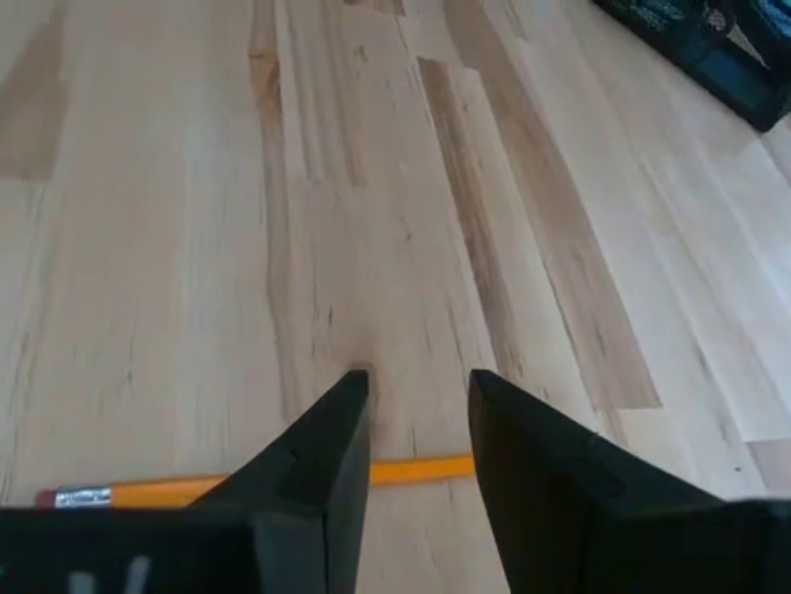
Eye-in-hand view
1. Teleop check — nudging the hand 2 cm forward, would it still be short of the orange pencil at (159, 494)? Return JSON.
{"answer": true}
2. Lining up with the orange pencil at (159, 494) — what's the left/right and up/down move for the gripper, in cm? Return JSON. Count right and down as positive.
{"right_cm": -8, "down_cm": 6}
